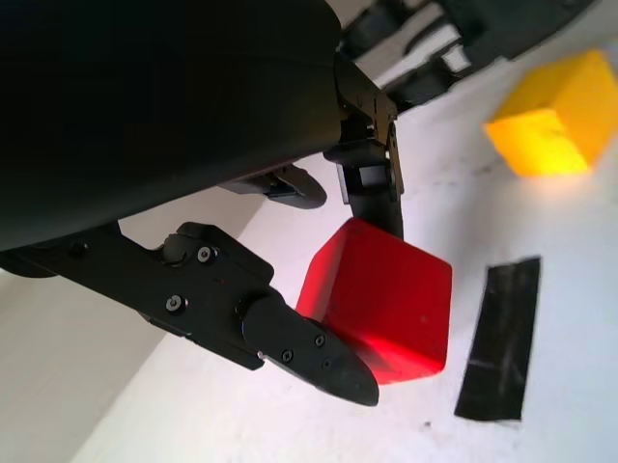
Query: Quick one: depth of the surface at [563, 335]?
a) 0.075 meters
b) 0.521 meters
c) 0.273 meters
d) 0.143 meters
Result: d) 0.143 meters
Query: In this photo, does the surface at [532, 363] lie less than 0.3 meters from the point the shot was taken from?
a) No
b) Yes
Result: b) Yes
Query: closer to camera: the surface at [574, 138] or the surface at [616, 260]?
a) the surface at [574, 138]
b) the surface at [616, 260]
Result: b) the surface at [616, 260]
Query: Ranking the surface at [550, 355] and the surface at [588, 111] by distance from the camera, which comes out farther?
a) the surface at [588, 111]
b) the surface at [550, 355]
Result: a) the surface at [588, 111]
